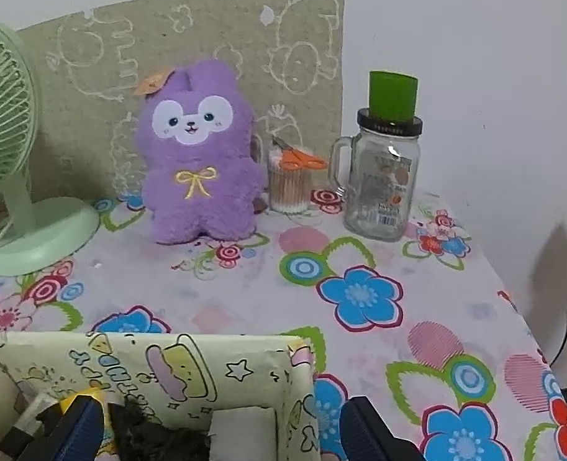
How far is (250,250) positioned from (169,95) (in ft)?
0.665

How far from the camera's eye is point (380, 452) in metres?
0.081

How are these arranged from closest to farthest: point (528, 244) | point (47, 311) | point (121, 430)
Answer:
point (121, 430)
point (47, 311)
point (528, 244)

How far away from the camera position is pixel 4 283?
354 millimetres

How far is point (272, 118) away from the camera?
1.632 ft

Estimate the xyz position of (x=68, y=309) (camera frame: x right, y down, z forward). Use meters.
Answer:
(-0.209, 0.071, 0.324)

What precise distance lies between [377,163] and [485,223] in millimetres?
327

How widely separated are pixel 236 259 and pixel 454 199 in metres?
0.379

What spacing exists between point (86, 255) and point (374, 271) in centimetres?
32.1

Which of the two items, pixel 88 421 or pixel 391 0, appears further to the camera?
pixel 391 0

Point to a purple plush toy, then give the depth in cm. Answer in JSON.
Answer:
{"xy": [202, 163], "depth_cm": 39.5}

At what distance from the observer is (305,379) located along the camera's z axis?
6.21 inches

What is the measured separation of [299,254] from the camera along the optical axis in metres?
0.406

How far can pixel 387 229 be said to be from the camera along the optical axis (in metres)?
0.421

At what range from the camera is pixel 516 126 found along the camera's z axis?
1.677 ft

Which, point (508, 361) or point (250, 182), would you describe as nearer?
point (508, 361)

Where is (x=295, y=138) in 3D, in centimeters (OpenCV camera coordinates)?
(1.9, -12.6, 51.4)

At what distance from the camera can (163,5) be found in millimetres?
406
